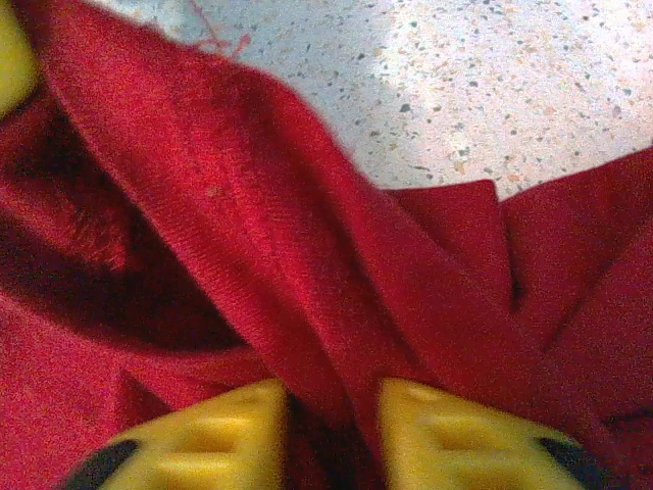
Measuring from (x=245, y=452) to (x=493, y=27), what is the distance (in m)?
0.172

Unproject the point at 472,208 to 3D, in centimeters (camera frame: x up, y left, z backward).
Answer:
(1.1, -4.0, -11.0)

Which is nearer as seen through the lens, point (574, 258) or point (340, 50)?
point (574, 258)

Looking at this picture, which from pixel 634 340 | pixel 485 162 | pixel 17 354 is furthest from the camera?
pixel 485 162

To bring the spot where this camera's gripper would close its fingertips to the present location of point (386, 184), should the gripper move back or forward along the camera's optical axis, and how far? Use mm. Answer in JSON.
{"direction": "forward", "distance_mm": 47}

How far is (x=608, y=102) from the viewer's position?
0.148 metres

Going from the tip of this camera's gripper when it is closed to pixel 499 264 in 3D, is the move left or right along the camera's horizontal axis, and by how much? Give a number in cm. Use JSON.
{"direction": "right", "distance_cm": 4.3}

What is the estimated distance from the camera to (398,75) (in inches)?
5.95

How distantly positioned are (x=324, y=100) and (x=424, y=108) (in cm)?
3.7

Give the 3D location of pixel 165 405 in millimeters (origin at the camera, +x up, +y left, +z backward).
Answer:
(-41, 43, -105)

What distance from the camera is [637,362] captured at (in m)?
0.090

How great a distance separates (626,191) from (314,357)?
0.114 m

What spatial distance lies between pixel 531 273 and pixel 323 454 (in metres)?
0.069

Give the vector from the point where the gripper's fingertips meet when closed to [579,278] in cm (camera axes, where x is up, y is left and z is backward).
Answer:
(2.7, -6.2, -0.7)

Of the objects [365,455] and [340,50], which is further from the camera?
[340,50]

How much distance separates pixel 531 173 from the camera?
14.1 cm

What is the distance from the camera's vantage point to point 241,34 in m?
0.156

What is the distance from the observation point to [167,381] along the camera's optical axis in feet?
0.327

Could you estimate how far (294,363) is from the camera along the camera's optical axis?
0.081 meters

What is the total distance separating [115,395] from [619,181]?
0.165 m

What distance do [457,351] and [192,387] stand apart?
6.4 centimetres

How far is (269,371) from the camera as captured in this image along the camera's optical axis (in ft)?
0.289

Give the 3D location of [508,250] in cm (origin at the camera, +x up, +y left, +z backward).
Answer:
(0.0, -5.0, -11.0)

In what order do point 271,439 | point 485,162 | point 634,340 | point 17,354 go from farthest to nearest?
point 485,162 > point 17,354 > point 634,340 > point 271,439

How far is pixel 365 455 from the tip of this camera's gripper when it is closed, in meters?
0.016

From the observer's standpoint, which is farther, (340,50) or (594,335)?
(340,50)

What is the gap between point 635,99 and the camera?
148 millimetres
